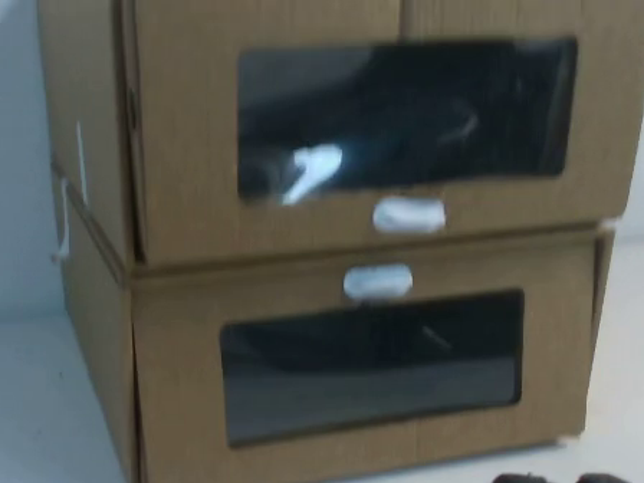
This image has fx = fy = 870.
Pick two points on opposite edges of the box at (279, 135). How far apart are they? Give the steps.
Real span ≈ 29.5 cm
Edge pixels: (52, 135), (637, 135)
Span in pixels = 637 - 52 = 585 px
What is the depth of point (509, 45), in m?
0.358
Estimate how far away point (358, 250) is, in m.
0.373
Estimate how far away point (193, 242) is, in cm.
34.5
